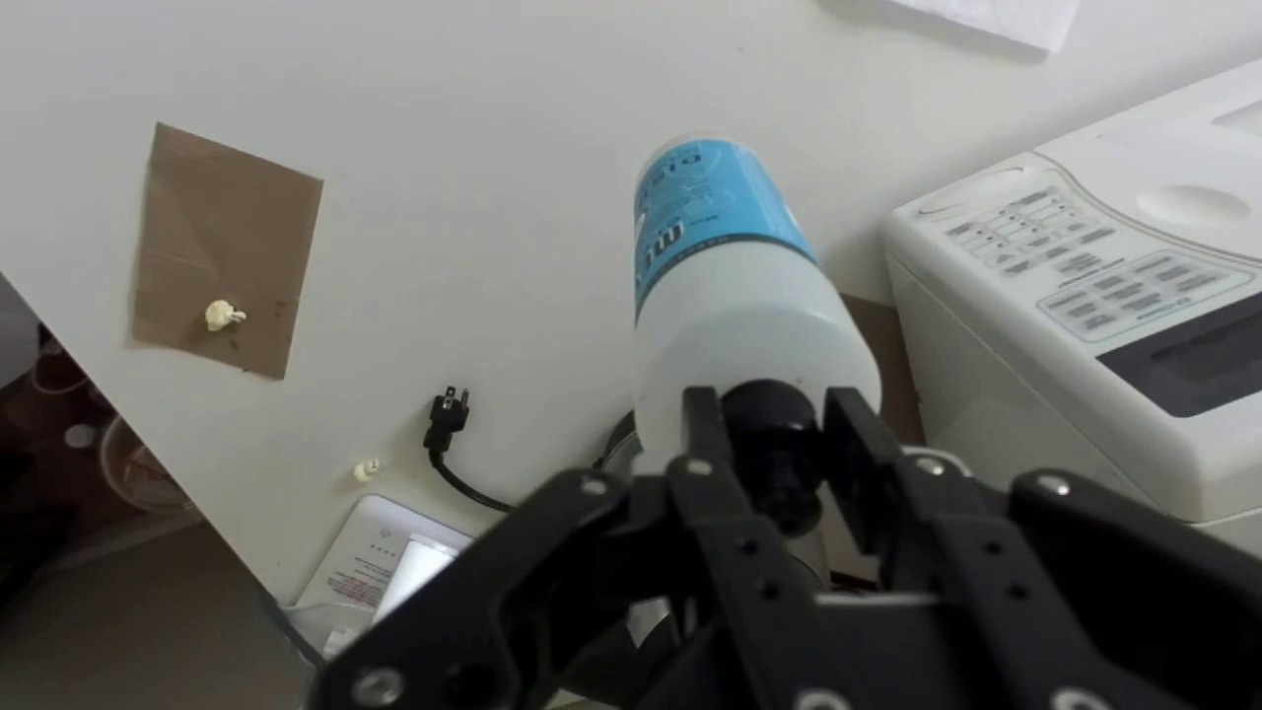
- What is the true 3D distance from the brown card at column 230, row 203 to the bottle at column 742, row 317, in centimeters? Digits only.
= 44.0
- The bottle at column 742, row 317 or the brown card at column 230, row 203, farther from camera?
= brown card
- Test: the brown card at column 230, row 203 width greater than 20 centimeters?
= nope
